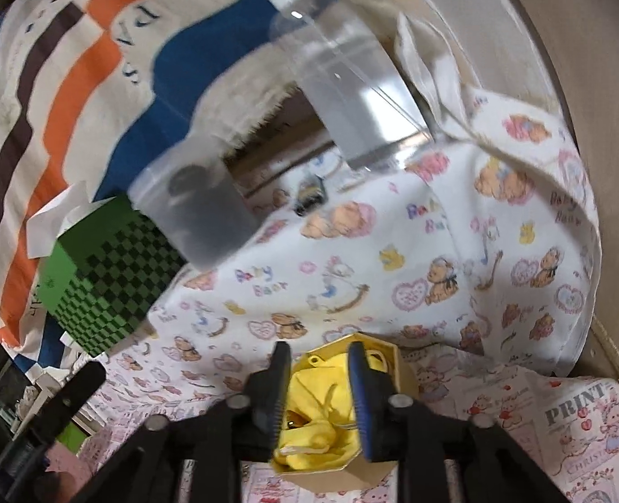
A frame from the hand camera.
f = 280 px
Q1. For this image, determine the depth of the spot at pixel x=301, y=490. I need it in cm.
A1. Depth: 14.6 cm.

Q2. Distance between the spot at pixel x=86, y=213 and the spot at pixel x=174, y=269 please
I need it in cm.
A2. It comes to 14.0 cm.

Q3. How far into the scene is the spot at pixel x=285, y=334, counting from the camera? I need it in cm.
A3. Depth: 23.4 cm.

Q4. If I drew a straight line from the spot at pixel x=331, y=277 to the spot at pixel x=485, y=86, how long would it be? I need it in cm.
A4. Just about 21.5 cm.

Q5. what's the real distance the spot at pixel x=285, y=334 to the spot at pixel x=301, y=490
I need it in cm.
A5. I get 13.5 cm.

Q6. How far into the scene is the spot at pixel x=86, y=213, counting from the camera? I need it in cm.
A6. About 24.2 cm.

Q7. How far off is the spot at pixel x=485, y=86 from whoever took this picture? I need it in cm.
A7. Its depth is about 17.1 cm.

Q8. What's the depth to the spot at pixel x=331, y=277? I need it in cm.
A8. Looks like 18.5 cm.

